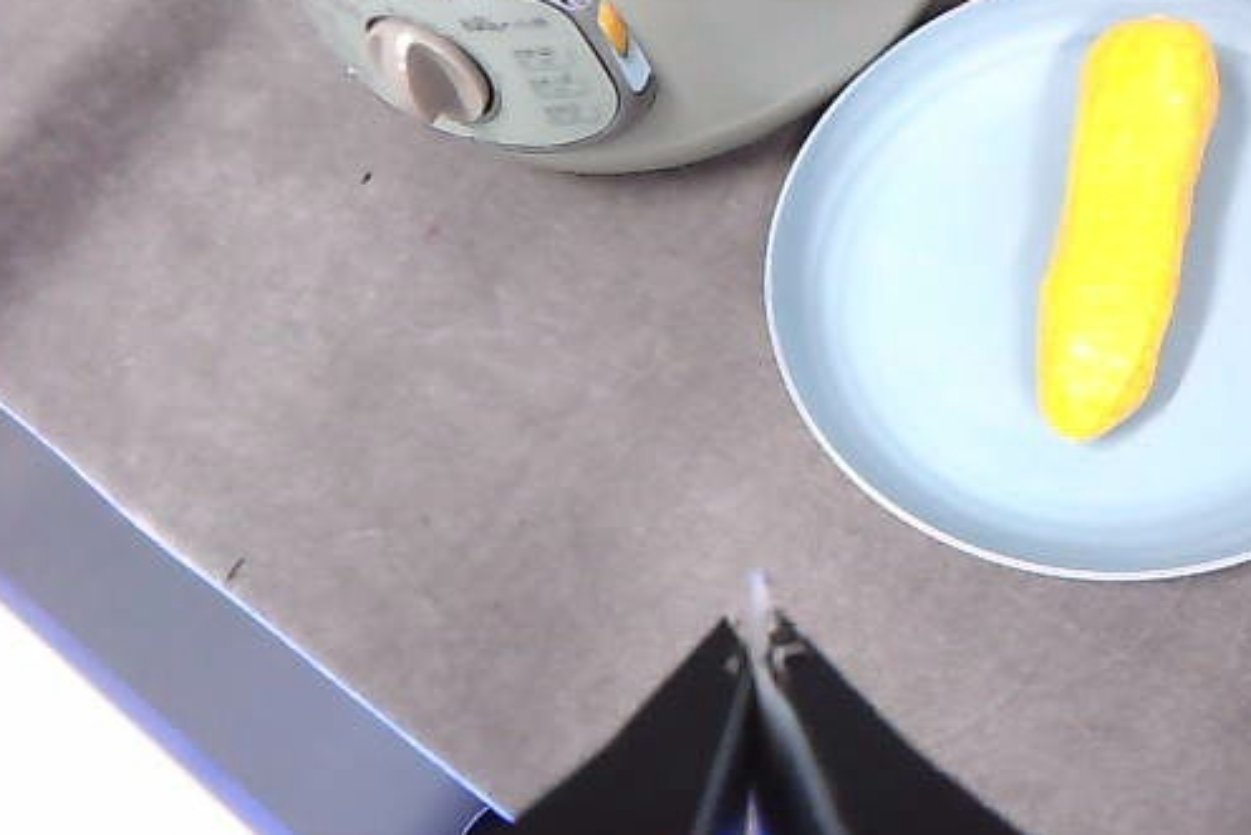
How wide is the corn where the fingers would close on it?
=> 1.4 in
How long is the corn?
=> 5.0 in
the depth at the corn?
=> 12.6 in
